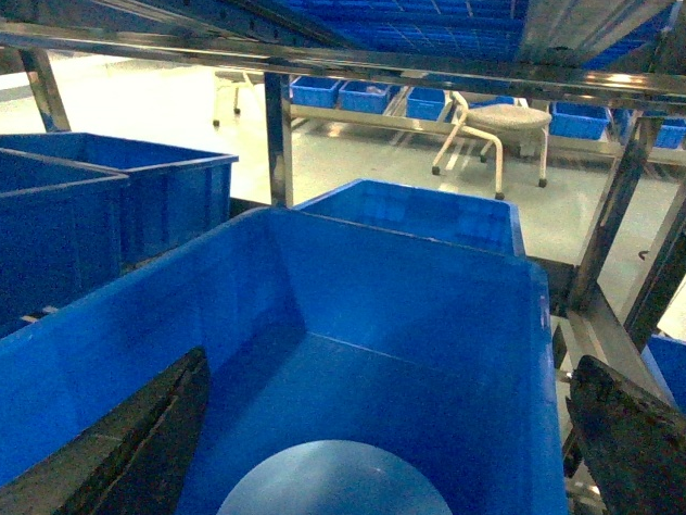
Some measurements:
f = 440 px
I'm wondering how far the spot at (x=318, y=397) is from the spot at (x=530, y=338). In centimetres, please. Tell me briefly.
Just about 24.1 cm.

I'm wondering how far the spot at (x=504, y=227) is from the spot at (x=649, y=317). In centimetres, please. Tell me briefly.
Just about 30.7 cm.

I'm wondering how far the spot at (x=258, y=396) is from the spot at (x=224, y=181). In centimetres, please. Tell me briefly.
Just about 67.0 cm.

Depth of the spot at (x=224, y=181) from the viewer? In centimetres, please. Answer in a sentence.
The spot at (x=224, y=181) sits about 102.4 cm away.

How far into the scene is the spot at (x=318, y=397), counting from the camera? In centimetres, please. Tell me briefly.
Roughly 47.4 cm from the viewpoint.

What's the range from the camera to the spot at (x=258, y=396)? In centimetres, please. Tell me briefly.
46.7 cm from the camera.

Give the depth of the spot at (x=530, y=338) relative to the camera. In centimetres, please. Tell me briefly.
Approximately 33.0 cm.

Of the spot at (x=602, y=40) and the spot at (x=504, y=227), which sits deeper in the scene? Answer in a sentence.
The spot at (x=504, y=227) is the farther one.

